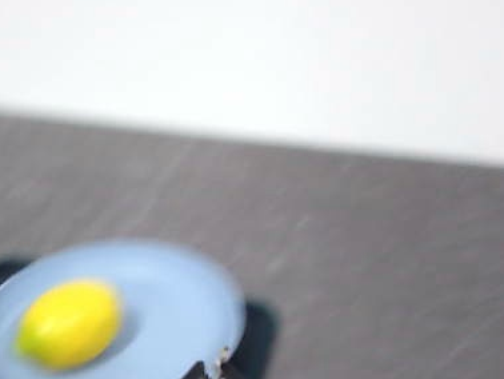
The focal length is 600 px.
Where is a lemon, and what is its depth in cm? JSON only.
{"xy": [72, 322], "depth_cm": 40.8}
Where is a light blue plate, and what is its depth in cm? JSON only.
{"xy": [184, 308], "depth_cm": 48.4}
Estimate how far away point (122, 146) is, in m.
0.773
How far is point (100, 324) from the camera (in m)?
0.420
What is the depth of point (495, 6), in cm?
66.0
